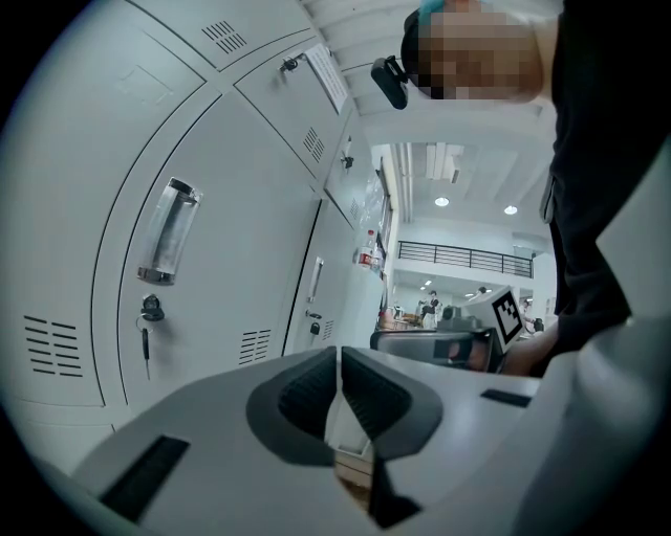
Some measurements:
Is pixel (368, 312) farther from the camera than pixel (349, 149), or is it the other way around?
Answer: pixel (368, 312)
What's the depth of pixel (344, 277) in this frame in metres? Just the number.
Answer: 0.58
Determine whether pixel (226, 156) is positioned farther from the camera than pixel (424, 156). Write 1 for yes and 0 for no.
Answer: 0
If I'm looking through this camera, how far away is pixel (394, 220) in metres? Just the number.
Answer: 6.05
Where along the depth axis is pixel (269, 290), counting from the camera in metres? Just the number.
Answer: 0.28
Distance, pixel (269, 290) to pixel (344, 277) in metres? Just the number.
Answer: 0.34
